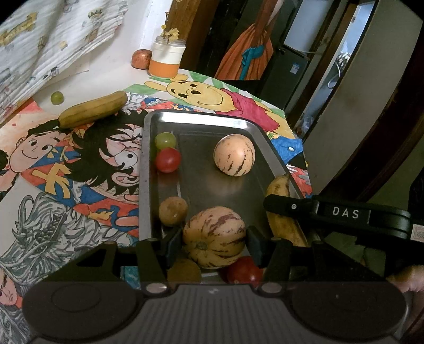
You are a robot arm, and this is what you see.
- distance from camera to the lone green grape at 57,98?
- about 24.2 cm
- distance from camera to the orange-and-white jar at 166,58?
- about 39.9 cm
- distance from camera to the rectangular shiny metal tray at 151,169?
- about 21.1 cm
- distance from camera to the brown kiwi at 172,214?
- about 17.1 cm
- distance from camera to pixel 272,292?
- about 5.5 cm
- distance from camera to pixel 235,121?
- about 34.4 cm
